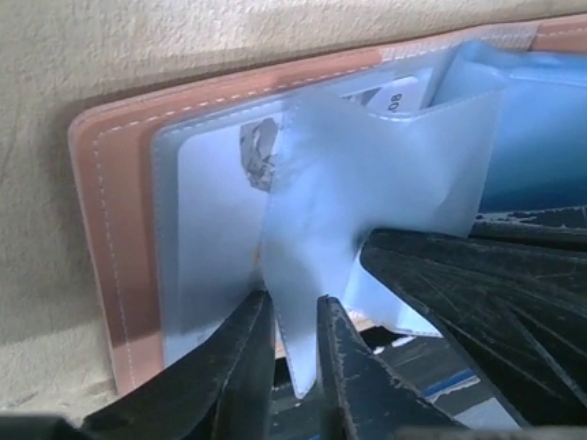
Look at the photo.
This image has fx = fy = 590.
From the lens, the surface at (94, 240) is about 10.9 centimeters away.
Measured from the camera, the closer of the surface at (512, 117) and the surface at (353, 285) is the surface at (512, 117).
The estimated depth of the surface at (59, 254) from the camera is 11.6 centimeters.
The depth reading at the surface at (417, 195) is 13.2 centimeters.
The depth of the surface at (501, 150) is 13.5 centimeters.
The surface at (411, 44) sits 11.6 centimeters from the camera.
